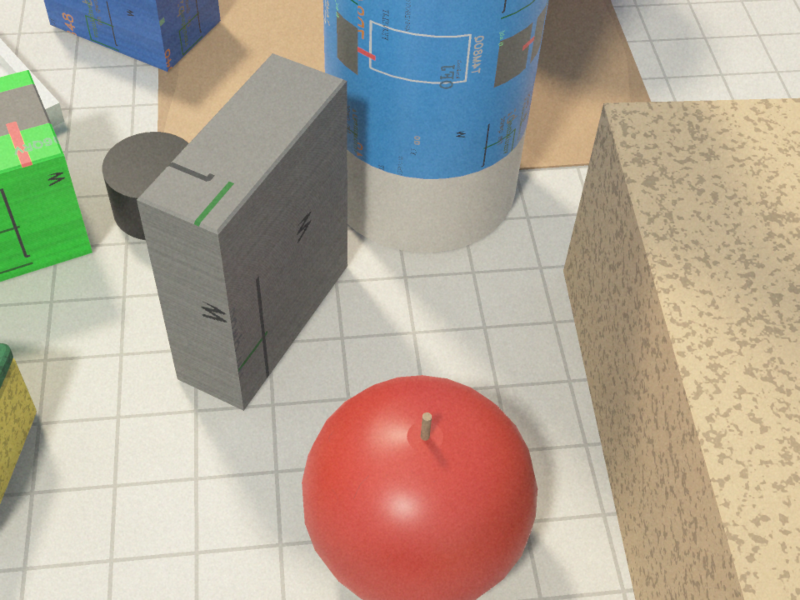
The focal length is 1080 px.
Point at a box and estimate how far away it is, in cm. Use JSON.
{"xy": [251, 227], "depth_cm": 31.6}
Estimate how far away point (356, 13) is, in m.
0.340
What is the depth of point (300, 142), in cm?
32.5
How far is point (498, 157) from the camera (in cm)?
38.8
